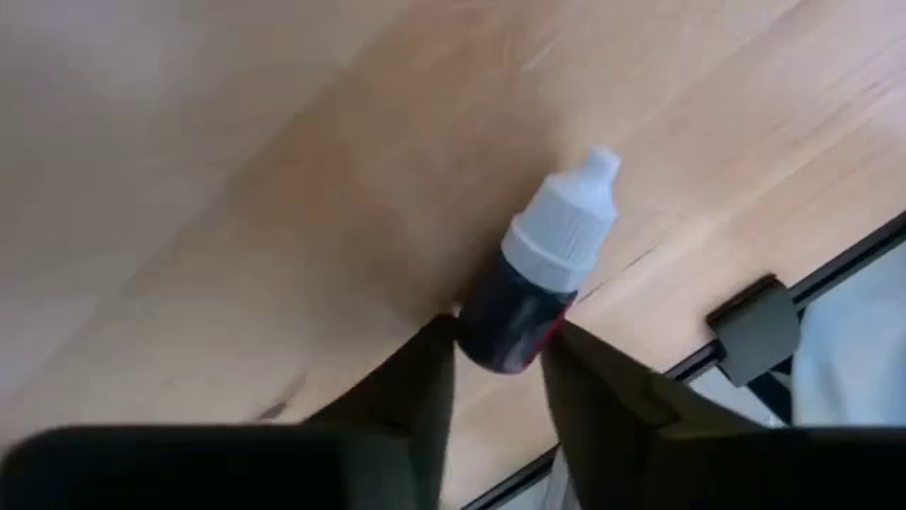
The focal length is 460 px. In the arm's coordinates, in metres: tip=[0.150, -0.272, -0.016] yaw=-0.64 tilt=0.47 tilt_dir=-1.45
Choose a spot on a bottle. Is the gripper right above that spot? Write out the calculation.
Bottle: pixel (517, 305)
Where the gripper would land: (499, 339)
Gap right in the image: about -0.003 m
Gap up in the image: about 0.022 m
Image right, in the arm's axes = (cos(yaw), sin(yaw)) = (cos(-0.64), sin(-0.64)) = (0.802, -0.597)
Image up, in the arm's axes = (-sin(yaw), cos(yaw)) = (0.597, 0.802)
Move = gap right * image right + gap up * image up = -0.003 * (0.802, -0.597) + 0.022 * (0.597, 0.802) = (0.011, 0.019) m
Target = tip + move = (0.150, -0.272) + (0.011, 0.019) = (0.161, -0.253) m
Distance to move = sqrt(0.011^2 + 0.019^2) = 0.022 m
Lined up (within 0.02 m)? 0.022 >= 0.02, so no
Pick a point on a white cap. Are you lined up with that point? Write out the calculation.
White cap: pixel (558, 231)
Where the gripper would land: (499, 339)
Gap right in the image: about 0.005 m
Gap up in the image: about 0.037 m
Image right, in the arm's axes = (cos(yaw), sin(yaw)) = (cos(-0.64), sin(-0.64)) = (0.802, -0.597)
Image up, in the arm's axes = (-sin(yaw), cos(yaw)) = (0.597, 0.802)
Move = gap right * image right + gap up * image up = 0.005 * (0.802, -0.597) + 0.037 * (0.597, 0.802) = (0.026, 0.027) m
Target = tip + move = (0.150, -0.272) + (0.026, 0.027) = (0.176, -0.245) m
Distance to move = sqrt(0.026^2 + 0.027^2) = 0.037 m
Lined up (within 0.02 m)? 0.037 >= 0.02, so no
